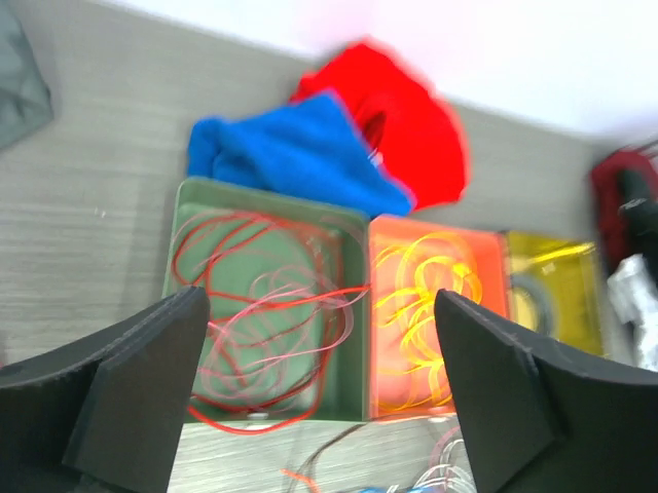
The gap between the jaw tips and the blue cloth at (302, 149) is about 287 mm.
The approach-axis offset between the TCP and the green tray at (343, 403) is 54 mm.
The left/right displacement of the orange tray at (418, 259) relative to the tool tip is 113 mm to the right.
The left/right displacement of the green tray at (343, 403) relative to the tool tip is 17 mm to the right.
